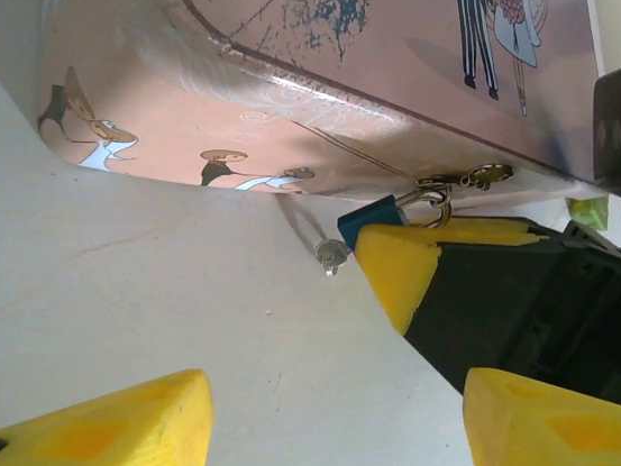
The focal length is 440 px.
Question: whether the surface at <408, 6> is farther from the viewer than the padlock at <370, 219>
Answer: no

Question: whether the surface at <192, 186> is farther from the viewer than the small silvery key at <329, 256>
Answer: no

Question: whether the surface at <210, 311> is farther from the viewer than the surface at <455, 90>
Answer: yes

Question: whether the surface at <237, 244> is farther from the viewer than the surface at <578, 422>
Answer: yes

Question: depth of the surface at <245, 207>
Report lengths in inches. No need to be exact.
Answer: 7

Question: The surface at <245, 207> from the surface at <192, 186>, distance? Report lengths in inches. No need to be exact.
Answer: 1

